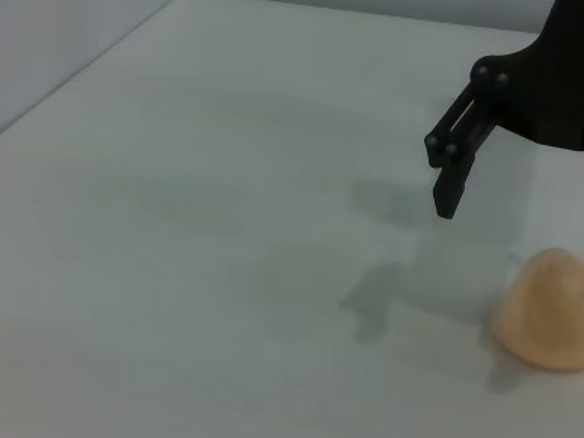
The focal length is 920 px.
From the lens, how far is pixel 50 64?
26.44 inches

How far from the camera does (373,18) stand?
90.8cm

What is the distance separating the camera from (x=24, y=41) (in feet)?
2.071

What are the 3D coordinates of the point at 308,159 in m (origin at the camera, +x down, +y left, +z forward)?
(-0.041, -0.011, 0.635)

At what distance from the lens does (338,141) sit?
2.176ft

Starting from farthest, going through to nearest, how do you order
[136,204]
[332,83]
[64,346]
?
[332,83] → [136,204] → [64,346]

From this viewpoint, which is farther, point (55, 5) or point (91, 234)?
point (55, 5)

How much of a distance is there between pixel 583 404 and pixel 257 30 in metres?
0.515

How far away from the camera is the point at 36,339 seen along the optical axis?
44.1 cm

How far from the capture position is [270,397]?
421 millimetres

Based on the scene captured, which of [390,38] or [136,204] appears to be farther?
[390,38]

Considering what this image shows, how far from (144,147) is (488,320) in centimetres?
26.7

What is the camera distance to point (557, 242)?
567 millimetres

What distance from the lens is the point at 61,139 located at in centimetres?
62.7

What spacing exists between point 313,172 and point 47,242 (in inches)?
7.43

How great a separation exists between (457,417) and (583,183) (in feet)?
0.891

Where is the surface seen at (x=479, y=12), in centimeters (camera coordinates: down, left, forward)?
(-19.7, -17.8, 90.1)

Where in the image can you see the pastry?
[554, 311]
